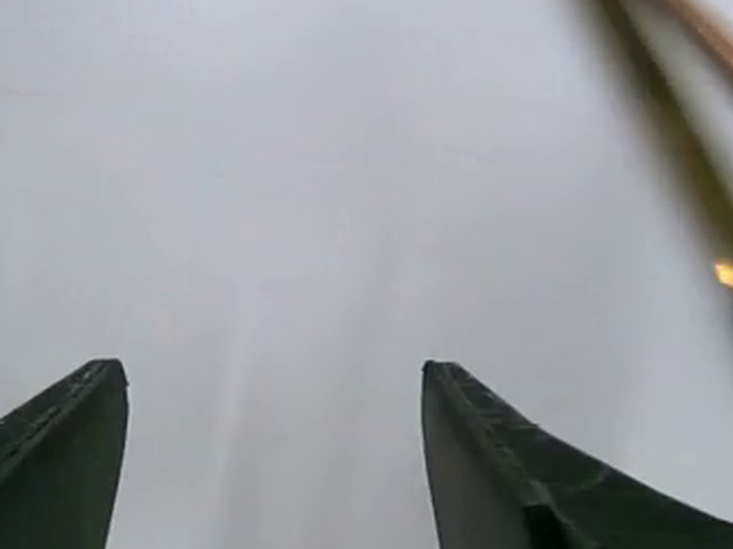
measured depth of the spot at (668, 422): 0.257 m.
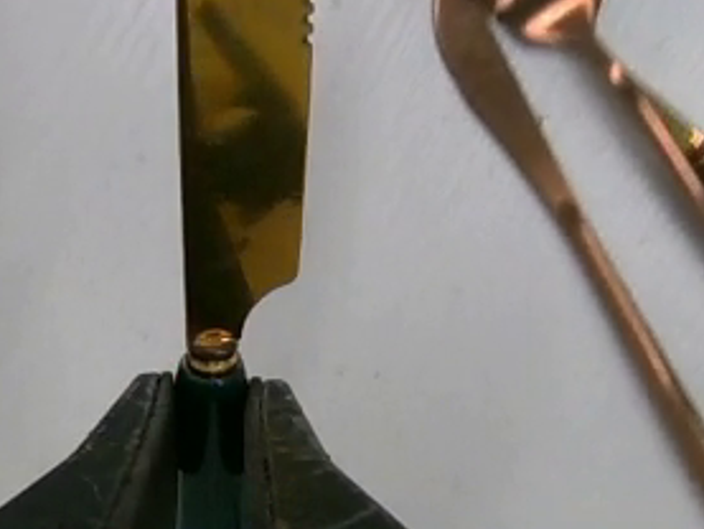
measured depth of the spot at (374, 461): 0.285 m.
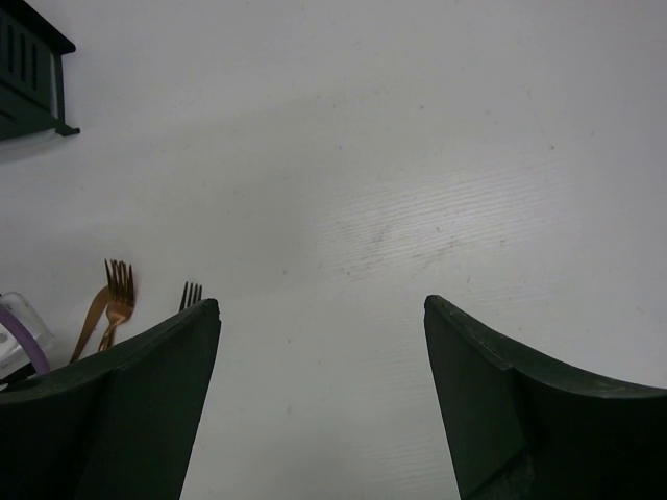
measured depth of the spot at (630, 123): 0.367 m.
